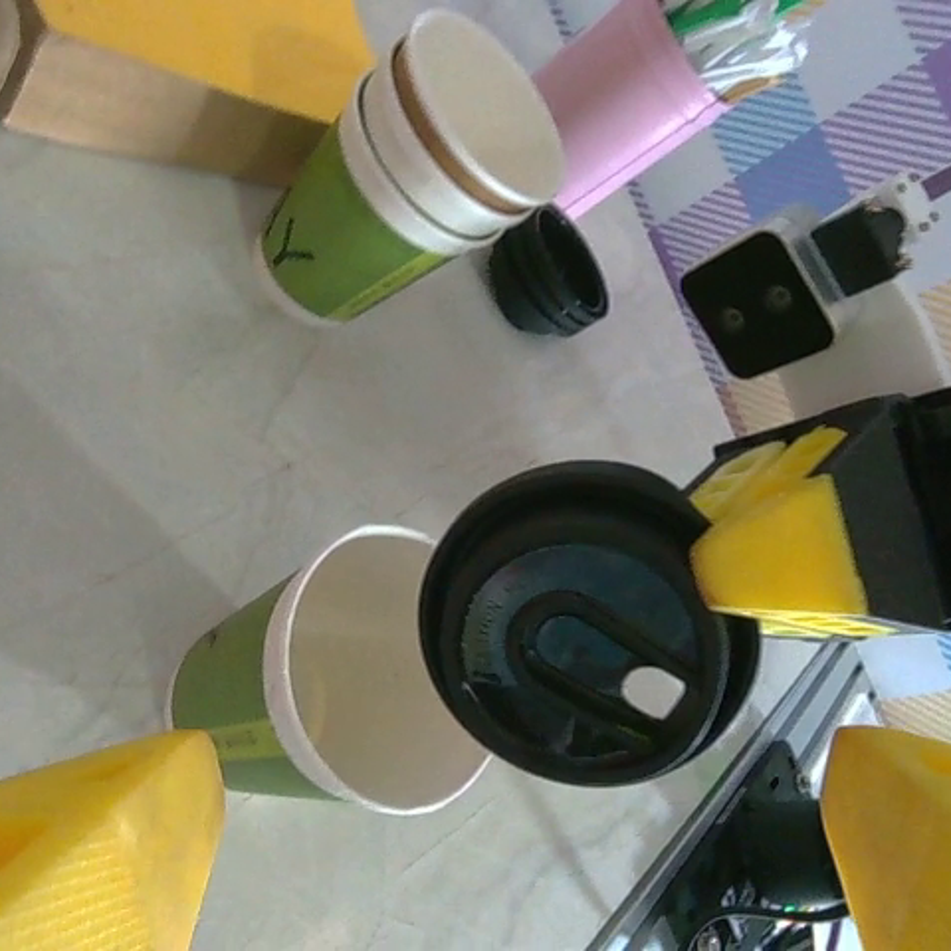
To slide the cup to the nearest side edge of the photo, which way should it move, right or left?
A: right
B: left
B
To list the lid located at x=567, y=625 ahead of the cup when naming things across the image from one edge to the other, which edge, right or left, do you begin at?
A: left
B: right
B
